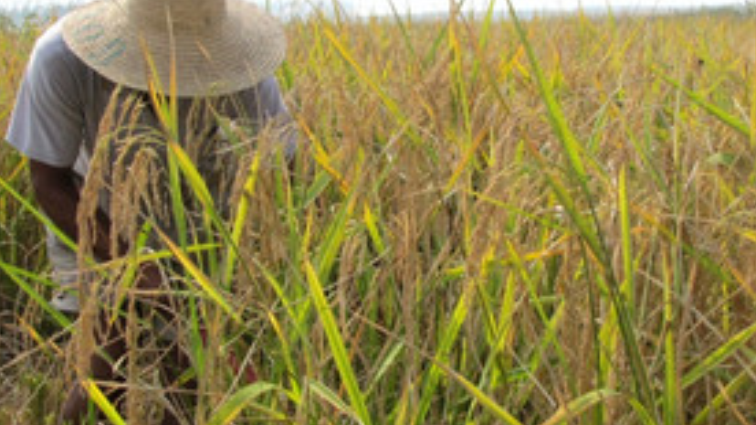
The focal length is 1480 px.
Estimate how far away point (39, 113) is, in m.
2.805
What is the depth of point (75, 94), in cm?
283.2
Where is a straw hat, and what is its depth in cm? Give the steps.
Location: (176, 28)
Edges: (64, 17), (283, 39)
Size in the image = √((283 − 64)² + (39 − 17)²) = 220 px
Physical size ≈ 40.5 cm
Depth = focal length × physical size / size in the image = 1480 × 40.5 / 220 = 272.5 cm
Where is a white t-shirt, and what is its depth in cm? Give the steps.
Location: (80, 113)
Edges: (9, 138), (283, 102)
Size in the image = √((283 − 9)² + (138 − 102)²) = 276 px
Physical size ≈ 52.7 cm
Depth = focal length × physical size / size in the image = 1480 × 52.7 / 276 = 282.6 cm
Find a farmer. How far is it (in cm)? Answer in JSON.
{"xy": [97, 119], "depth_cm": 284.3}
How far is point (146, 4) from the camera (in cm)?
267.7
